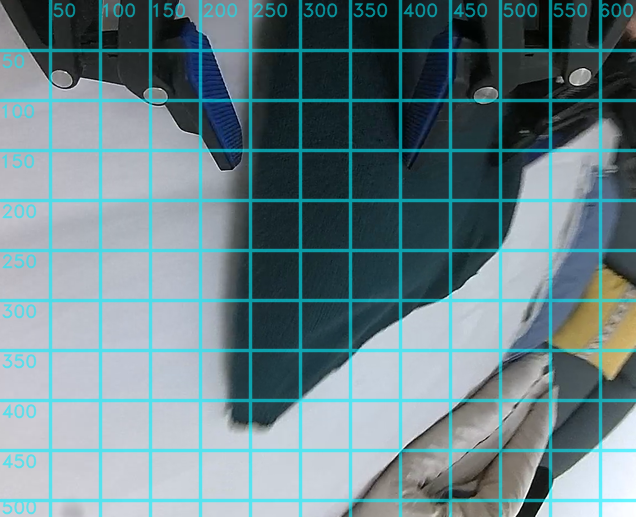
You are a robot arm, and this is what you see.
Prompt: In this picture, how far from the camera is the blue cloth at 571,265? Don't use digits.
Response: Thirty-two inches

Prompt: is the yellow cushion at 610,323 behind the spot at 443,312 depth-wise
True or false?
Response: True

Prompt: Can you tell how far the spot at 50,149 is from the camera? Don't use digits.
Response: Three inches

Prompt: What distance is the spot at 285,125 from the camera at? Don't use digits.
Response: Five inches

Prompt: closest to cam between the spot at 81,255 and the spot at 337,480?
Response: The spot at 81,255

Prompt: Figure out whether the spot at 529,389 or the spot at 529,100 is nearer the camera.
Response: The spot at 529,100

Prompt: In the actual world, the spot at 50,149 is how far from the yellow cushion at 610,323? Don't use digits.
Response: Fifty-six inches

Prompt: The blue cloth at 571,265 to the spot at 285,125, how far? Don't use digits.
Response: Forty inches

